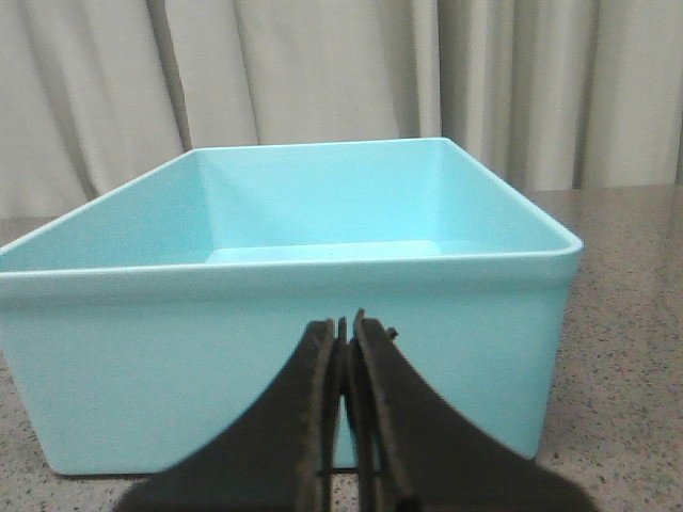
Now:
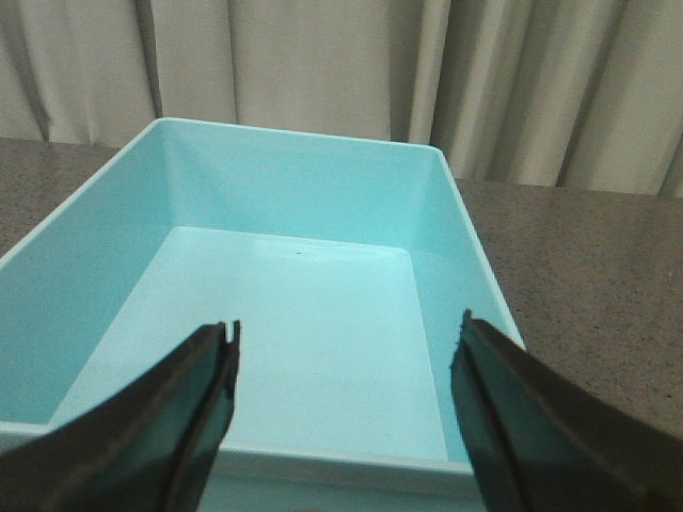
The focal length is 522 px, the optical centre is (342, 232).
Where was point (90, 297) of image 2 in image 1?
hidden
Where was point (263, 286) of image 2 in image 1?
hidden
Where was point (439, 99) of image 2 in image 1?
[445, 123]
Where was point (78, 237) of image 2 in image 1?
[134, 222]
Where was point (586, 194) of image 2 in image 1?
[605, 188]
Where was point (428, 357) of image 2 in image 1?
hidden
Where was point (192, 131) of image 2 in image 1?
[224, 157]
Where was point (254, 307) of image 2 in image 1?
hidden
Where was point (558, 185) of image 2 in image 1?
[575, 187]
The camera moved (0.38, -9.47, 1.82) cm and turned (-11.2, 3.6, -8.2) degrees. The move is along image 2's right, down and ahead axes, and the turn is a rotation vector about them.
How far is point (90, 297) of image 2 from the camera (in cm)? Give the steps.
Match in image 1: hidden, so can't triangulate
Estimated depth ≈ 32.5 cm
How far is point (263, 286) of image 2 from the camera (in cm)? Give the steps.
Match in image 1: hidden, so can't triangulate
Estimated depth ≈ 41.5 cm
